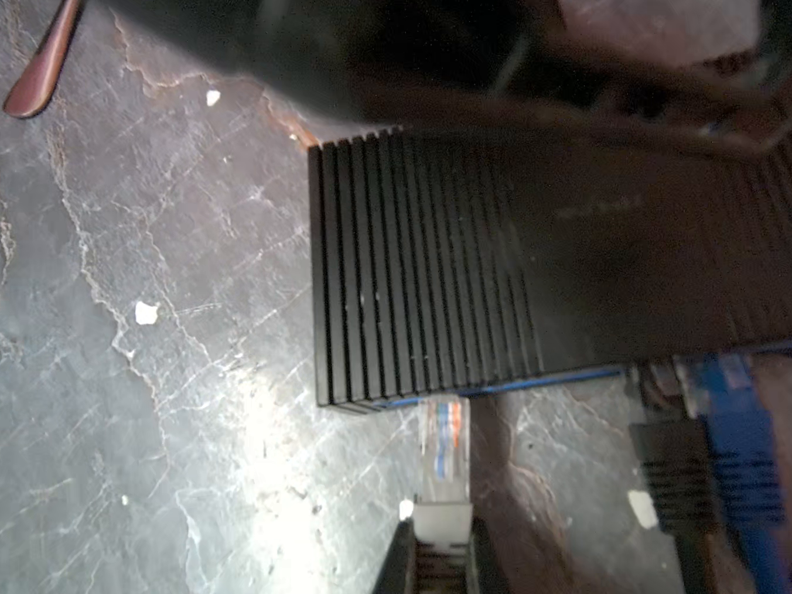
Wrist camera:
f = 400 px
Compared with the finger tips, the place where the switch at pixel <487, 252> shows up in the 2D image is higher.
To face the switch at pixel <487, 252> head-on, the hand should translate 14 mm right and 59 mm up.
